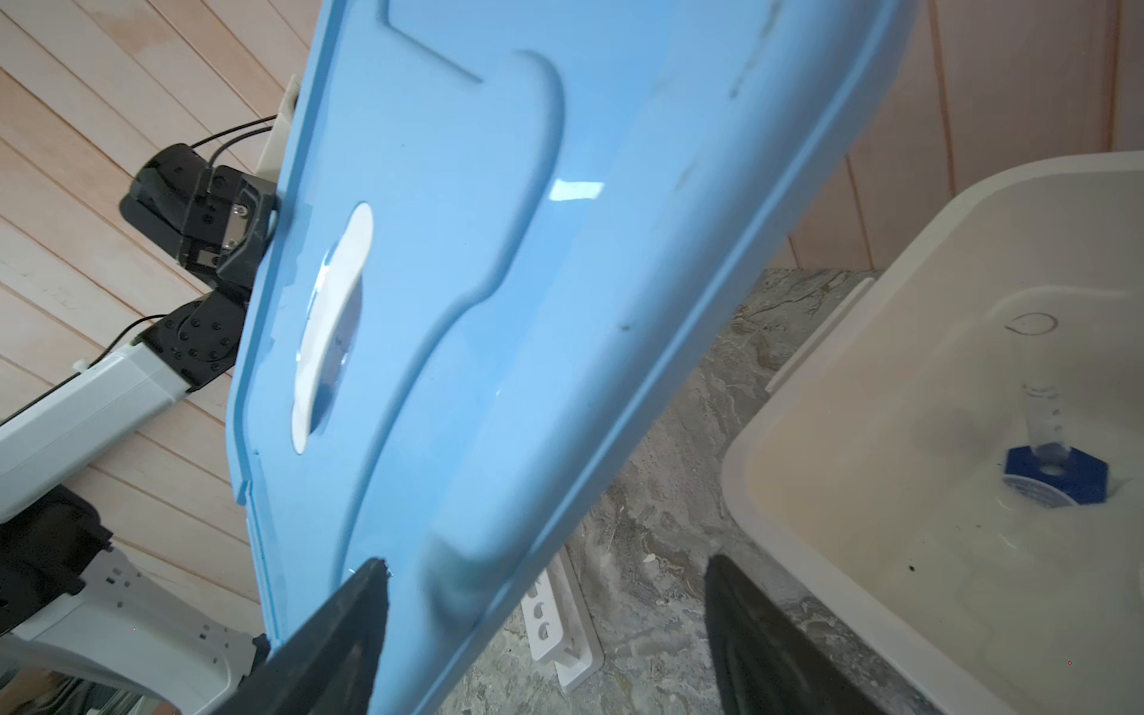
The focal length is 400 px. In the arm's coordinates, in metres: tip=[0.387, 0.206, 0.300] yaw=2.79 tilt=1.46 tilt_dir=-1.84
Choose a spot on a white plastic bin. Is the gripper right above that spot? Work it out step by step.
White plastic bin: at (991, 589)
Spot straight below the gripper: (539, 578)
Error right in the image ≈ 0.130 m
Error up in the image ≈ 0.068 m, ignoring height (the point only appears below the landing spot because of the viewpoint)
Image right, in the arm's axes = (cos(yaw), sin(yaw)) = (cos(2.79), sin(2.79)) = (-0.939, 0.344)
Image up, in the arm's axes = (-sin(yaw), cos(yaw)) = (-0.344, -0.939)
Move = error right × image right + error up × image up = 0.130 × (-0.939, 0.344) + 0.068 × (-0.344, -0.939) = (-0.145, -0.019) m
Goal = tip + move = (0.387, 0.206) + (-0.145, -0.019) = (0.242, 0.187) m
Length of the move = √((-0.145)² + (-0.019)²) = 0.146 m
Lined up (within 0.02 m)? 0.146 ≥ 0.02, so no
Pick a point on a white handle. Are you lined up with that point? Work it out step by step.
White handle: at (339, 274)
Spot straight below the gripper: (539, 578)
Error right in the image ≈ -0.056 m
Error up in the image ≈ 0.111 m
Image right, in the arm's axes = (cos(yaw), sin(yaw)) = (cos(2.79), sin(2.79)) = (-0.939, 0.344)
Image up, in the arm's axes = (-sin(yaw), cos(yaw)) = (-0.344, -0.939)
Move = error right × image right + error up × image up = -0.056 × (-0.939, 0.344) + 0.111 × (-0.344, -0.939) = (0.014, -0.123) m
Goal = tip + move = (0.387, 0.206) + (0.014, -0.123) = (0.401, 0.083) m
Length of the move = √(0.014² + (-0.123)²) = 0.124 m
Lined up (within 0.02 m)? 0.124 ≥ 0.02, so no
